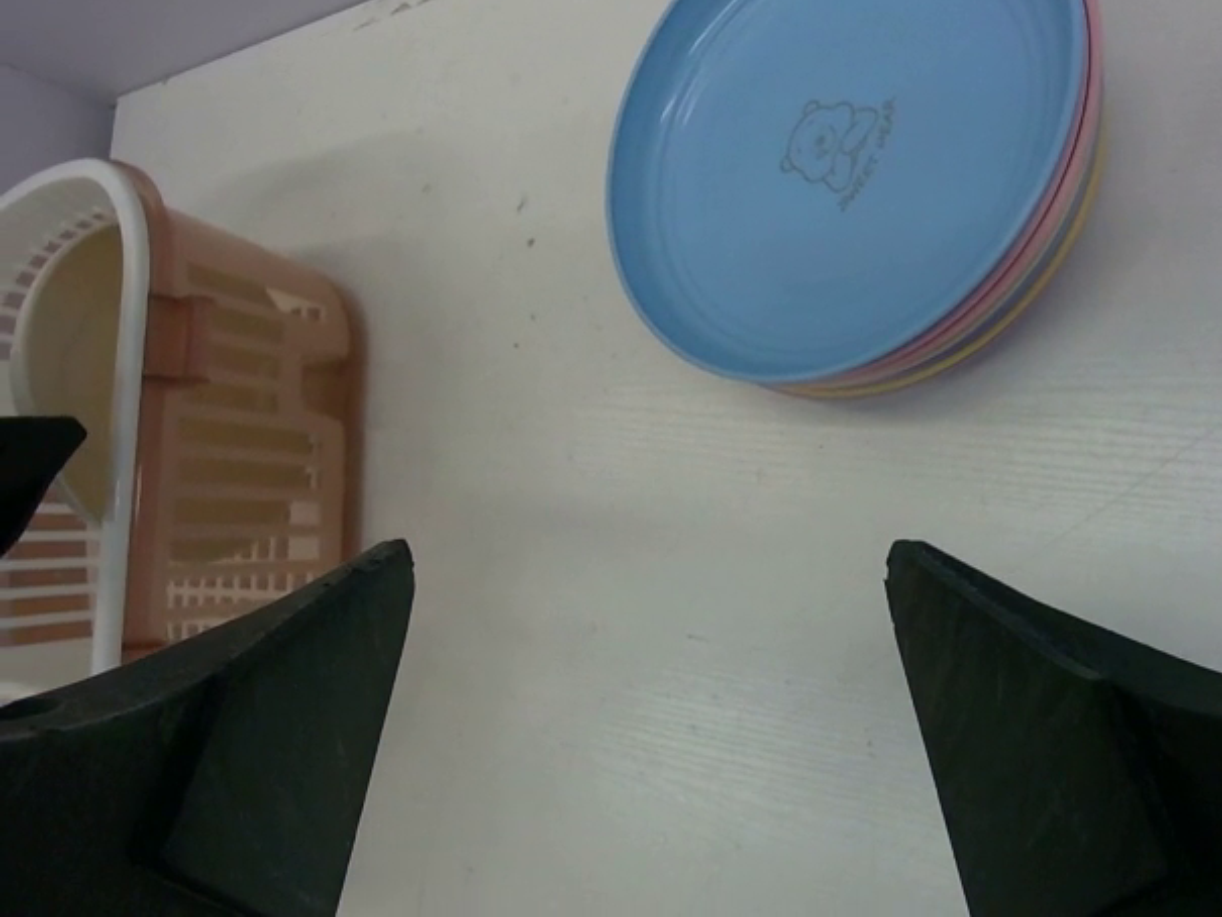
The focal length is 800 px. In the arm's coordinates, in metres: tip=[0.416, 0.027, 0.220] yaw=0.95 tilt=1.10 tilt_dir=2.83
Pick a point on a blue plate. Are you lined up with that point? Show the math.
Blue plate: pixel (849, 150)
Where the gripper would land if it went straight down: (927, 567)
Error right in the picture ≈ -0.003 m
Error up in the picture ≈ 0.160 m
Picture right, in the arm's axes = (cos(yaw), sin(yaw)) = (cos(0.95), sin(0.95)) = (0.582, 0.813)
Picture up, in the arm's axes = (-sin(yaw), cos(yaw)) = (-0.813, 0.582)
Move = error right * picture right + error up * picture up = -0.003 * (0.582, 0.813) + 0.160 * (-0.813, 0.582) = (-0.132, 0.091) m
New position = tip + move = (0.416, 0.027) + (-0.132, 0.091) = (0.284, 0.118) m
Length of the move = sqrt((-0.132)^2 + 0.091^2) = 0.160 m
Lined up (within 0.02 m)? 0.160 >= 0.02, so no
